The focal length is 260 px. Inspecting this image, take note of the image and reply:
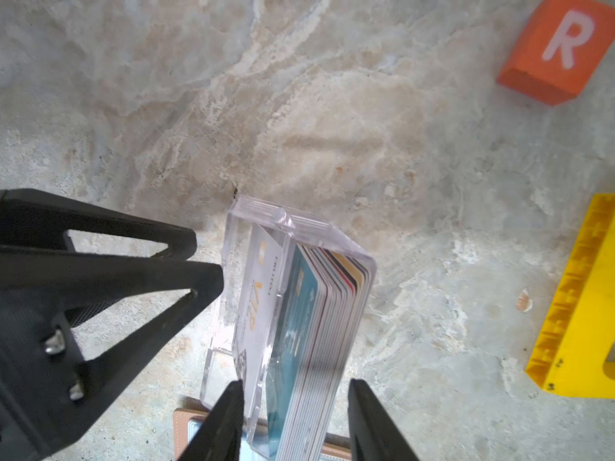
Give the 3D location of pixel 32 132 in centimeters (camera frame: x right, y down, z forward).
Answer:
(-20.1, -6.7, 18.4)

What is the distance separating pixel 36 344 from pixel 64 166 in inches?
6.72

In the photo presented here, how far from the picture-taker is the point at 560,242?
0.140 meters

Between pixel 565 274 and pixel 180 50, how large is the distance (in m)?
0.246

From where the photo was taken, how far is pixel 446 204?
14.7cm

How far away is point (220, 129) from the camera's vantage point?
0.162 meters

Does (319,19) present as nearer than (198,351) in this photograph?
Yes

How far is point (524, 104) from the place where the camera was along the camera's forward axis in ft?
0.445

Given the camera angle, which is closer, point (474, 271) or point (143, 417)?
point (474, 271)

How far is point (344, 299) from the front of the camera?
0.088 metres

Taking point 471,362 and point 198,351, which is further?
point 198,351

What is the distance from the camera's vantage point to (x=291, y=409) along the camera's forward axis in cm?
9.7

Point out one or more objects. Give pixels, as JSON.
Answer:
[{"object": "clear stand", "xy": [283, 217]}]

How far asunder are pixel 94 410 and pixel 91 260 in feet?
0.164

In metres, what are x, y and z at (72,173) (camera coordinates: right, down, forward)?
(-0.172, -0.039, 0.183)

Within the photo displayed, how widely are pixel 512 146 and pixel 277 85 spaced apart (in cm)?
12.8

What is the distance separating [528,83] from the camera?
127 millimetres

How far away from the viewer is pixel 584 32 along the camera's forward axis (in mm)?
116
